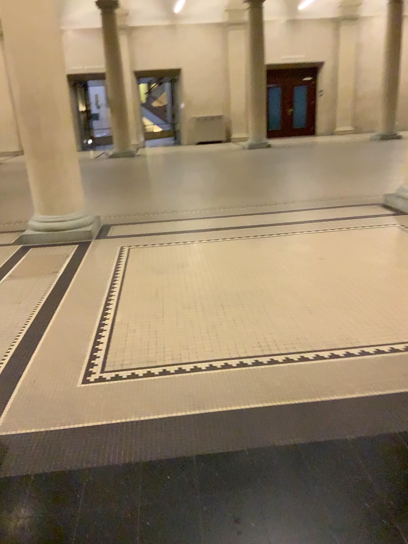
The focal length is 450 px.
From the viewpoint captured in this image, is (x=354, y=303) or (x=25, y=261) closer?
(x=354, y=303)

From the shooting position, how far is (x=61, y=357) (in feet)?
8.18

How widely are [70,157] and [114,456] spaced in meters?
3.56

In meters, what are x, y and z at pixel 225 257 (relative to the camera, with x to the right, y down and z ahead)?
(0.20, -0.08, 4.03)

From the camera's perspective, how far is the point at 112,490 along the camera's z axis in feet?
5.18

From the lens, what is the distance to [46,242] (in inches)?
187

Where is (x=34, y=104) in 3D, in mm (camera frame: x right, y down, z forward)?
(-1672, -1601, 4469)

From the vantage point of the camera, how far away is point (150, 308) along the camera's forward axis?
3.06 m

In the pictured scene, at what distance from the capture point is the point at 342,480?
1570 millimetres

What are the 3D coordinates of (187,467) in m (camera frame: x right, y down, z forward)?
(-0.06, 0.75, 1.68)

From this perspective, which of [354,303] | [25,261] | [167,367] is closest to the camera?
[167,367]

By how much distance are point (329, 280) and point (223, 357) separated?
1333mm

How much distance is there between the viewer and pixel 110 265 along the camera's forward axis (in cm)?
398

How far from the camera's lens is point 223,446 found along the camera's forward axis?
5.81 feet

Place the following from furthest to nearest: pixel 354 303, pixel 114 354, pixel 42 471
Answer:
pixel 354 303 > pixel 114 354 > pixel 42 471

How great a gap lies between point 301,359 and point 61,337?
1409mm

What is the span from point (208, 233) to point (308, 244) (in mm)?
1094

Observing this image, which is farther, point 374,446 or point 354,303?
point 354,303

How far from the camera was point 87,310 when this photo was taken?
10.1ft

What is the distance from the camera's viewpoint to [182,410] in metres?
2.01

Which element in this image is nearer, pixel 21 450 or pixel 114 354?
pixel 21 450

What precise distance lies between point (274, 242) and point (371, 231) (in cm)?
102

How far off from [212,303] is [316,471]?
1.57 metres
